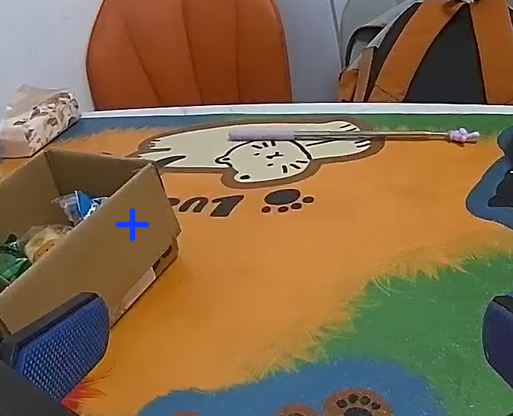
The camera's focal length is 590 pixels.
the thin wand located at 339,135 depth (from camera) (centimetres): 69.7
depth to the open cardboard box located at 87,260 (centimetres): 44.6
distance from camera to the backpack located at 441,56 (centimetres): 93.2
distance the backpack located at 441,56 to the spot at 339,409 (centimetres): 73.1
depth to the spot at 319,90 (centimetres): 145.6
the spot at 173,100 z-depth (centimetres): 140.7
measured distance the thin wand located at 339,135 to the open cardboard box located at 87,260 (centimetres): 36.4
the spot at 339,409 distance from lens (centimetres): 36.6
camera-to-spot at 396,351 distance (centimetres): 39.8
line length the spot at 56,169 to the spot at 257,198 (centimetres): 21.3
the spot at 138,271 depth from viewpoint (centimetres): 49.5
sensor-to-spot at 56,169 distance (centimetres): 58.6
